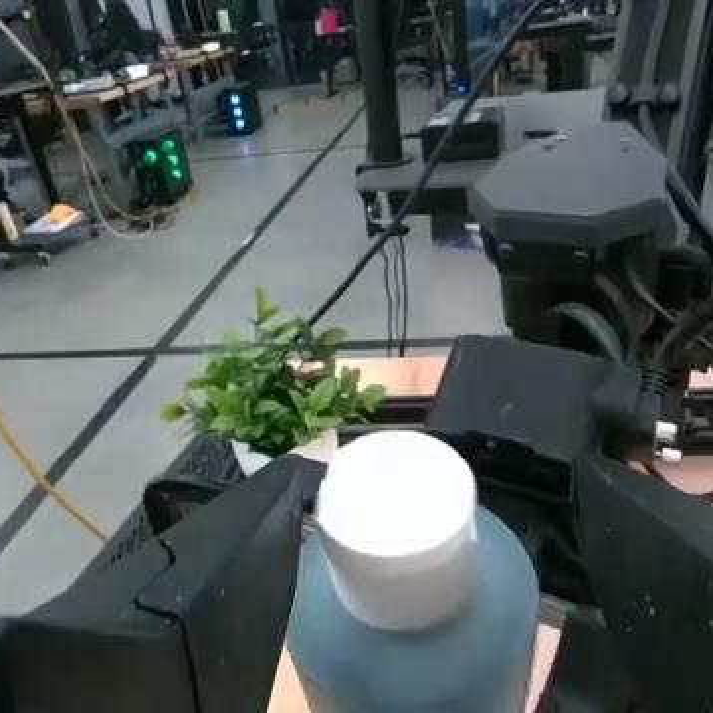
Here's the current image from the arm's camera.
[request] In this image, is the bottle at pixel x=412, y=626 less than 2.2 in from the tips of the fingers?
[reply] yes
